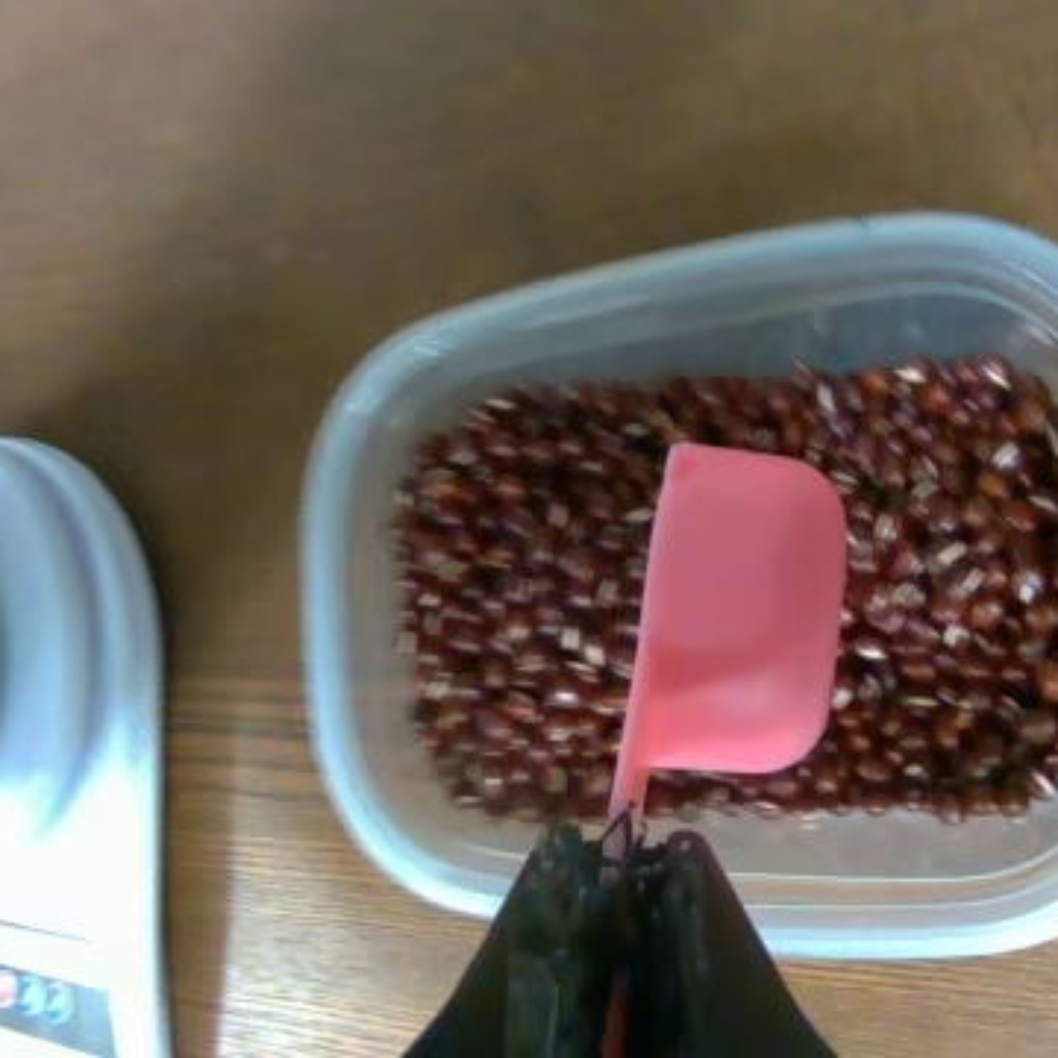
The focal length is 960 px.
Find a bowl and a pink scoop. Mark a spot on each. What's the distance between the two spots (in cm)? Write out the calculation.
Bowl: pixel (841, 295), depth: about 16.3 cm
Pink scoop: pixel (745, 589), depth: about 11.3 cm
Difference across the image: about 5.2 cm
Depth difference = 16.3 - 11.3 = 5.0 cm
Total distance = sqrt(difference across the image^2 + depth difference^2) = sqrt(5.2^2 + 5.0^2) = 7.2 cm
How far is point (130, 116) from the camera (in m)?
0.341
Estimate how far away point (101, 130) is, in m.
0.347
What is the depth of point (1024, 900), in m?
0.140
